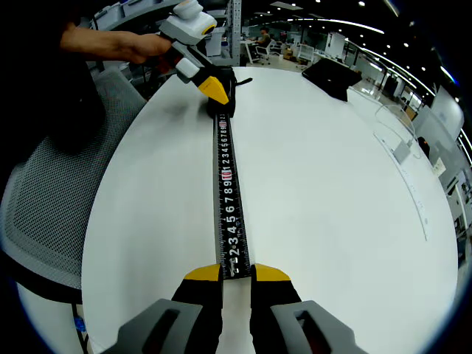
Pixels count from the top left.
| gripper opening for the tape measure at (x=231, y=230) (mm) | 23 |
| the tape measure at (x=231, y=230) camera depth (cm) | 12.9 |
